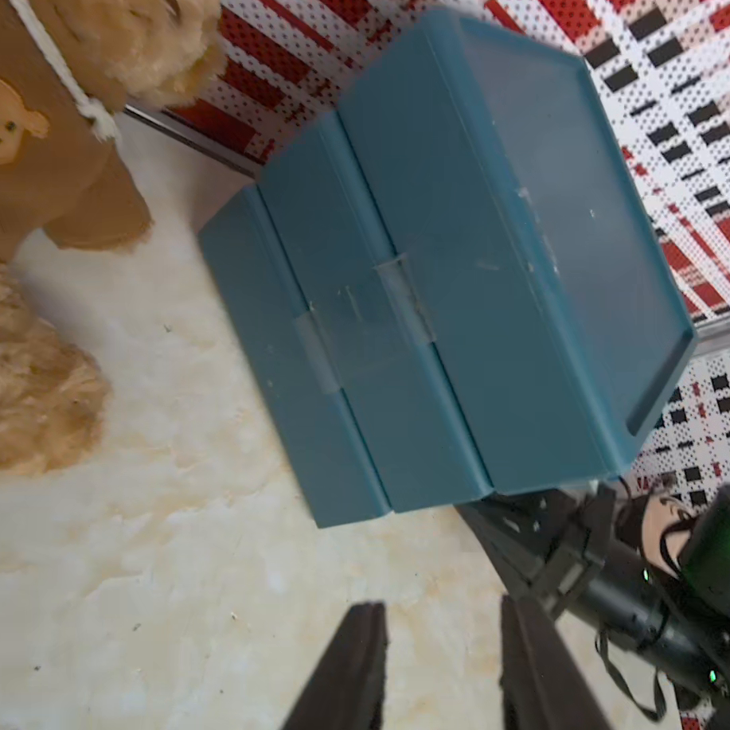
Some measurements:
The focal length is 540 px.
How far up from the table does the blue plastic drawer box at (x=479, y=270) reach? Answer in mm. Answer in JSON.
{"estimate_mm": 224}

